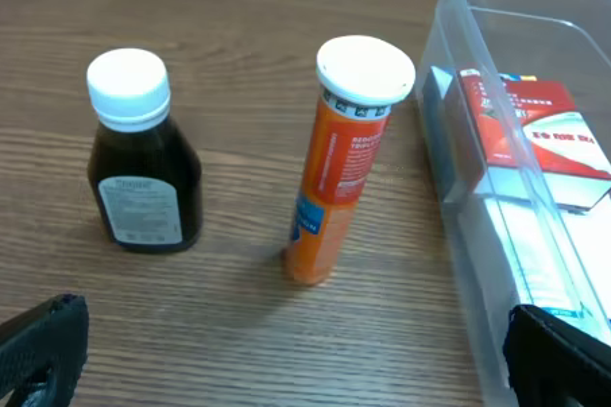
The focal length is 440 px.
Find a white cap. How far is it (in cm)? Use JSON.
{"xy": [127, 76], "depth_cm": 16.6}
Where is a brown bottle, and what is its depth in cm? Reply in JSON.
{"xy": [146, 166], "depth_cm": 18.7}
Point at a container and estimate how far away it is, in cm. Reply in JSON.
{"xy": [364, 68], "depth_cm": 14.6}
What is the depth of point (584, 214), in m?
0.236
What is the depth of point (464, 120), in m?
0.256
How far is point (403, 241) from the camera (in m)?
0.265
